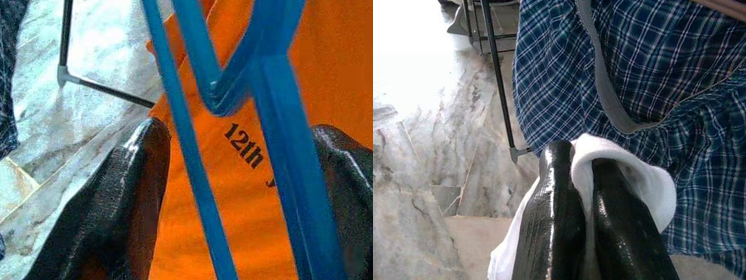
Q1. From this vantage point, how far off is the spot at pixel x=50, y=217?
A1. 74.8 cm or so.

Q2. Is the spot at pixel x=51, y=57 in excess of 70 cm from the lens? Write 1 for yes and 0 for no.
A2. 1

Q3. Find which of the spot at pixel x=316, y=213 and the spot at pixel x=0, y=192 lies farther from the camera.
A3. The spot at pixel x=0, y=192.

